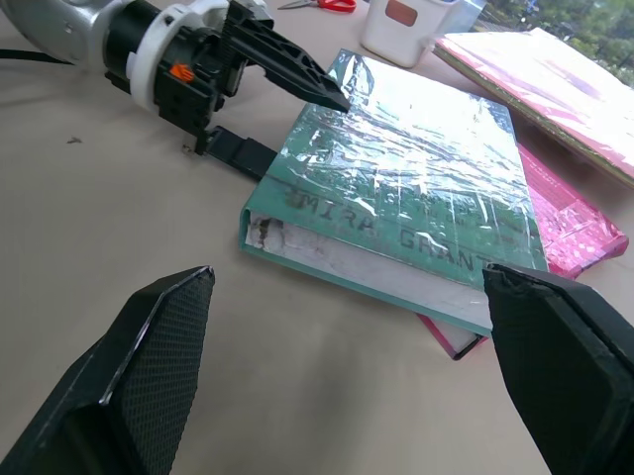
Range to the point at (343, 263)?
The point at (343, 263) sits 193 mm from the camera.
For this image, is the camera closer to the point at (417, 362) or not, when compared with the point at (202, 271)? Answer yes or no.
No.
How far is the point at (269, 388) from where the picture was taken?
The distance between the camera and the point at (269, 388) comes out to 183 mm.
Out of the point at (120, 78) and the point at (343, 17), which one is the farther away?
Checking the point at (120, 78) against the point at (343, 17), the farther from the camera turns out to be the point at (343, 17).
Is the point at (461, 162) more distant from the camera than 140 mm? Answer yes or no.
Yes.
How long would a straight line from the point at (202, 271) to the point at (120, 78) be?
A straight line from the point at (202, 271) to the point at (120, 78) would be 206 mm long.
